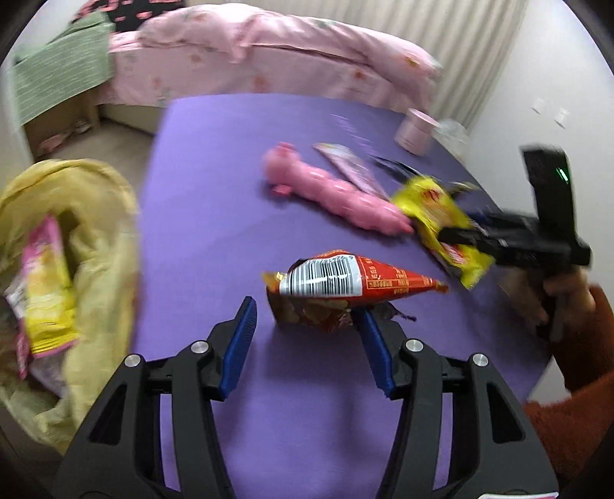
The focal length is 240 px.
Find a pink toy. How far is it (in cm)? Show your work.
Position in the image: (291, 175)
Edges: (264, 157), (396, 234)
Size in the image = √((396 - 264)² + (234 - 157)²) = 153 px
True size ≈ 13.8 cm
Distance from the camera = focal length × true size / size in the image = 240 × 13.8 / 153 = 21.6 cm
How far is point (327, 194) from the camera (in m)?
0.202
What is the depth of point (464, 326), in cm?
16.7
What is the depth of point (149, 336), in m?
0.114
